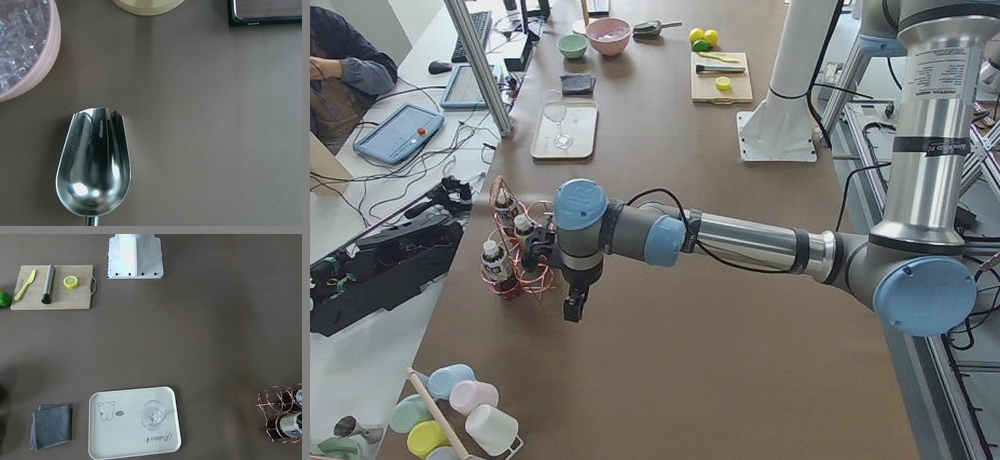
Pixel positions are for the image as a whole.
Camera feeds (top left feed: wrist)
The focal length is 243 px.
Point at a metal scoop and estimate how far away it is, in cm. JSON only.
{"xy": [93, 168], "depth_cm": 33.4}
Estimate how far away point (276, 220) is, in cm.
36.6
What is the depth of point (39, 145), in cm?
35.7
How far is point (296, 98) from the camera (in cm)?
37.0
